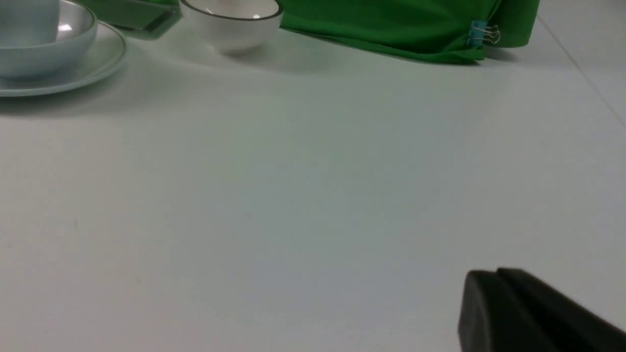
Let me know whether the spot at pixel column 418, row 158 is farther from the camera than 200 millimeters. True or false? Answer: true
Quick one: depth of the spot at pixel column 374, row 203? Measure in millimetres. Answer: 377 millimeters
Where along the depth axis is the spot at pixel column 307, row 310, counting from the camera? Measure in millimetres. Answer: 283 millimeters
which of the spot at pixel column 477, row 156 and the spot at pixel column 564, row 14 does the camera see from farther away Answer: the spot at pixel column 564, row 14
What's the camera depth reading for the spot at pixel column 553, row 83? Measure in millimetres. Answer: 637 millimeters
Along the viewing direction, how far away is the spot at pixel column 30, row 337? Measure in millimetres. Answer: 251 millimeters
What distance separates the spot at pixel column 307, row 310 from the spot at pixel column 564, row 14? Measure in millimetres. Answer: 968 millimeters
